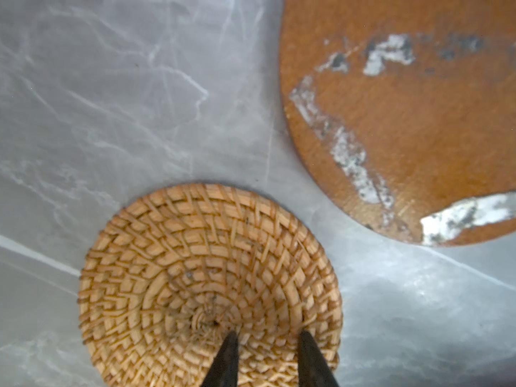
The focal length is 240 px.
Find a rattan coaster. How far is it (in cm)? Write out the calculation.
Location: (208, 296)
Opposite edges: (78, 303), (341, 307)
Apparent span = √((341 - 78)² + (307 - 303)²) = 263 px
Actual span ≈ 10.5 cm
Depth = focal length × actual span / apparent span = 240 × 10.5 / 263 = 9.6 cm
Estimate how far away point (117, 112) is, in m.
0.085
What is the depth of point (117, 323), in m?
0.098
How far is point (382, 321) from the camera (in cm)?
9.9
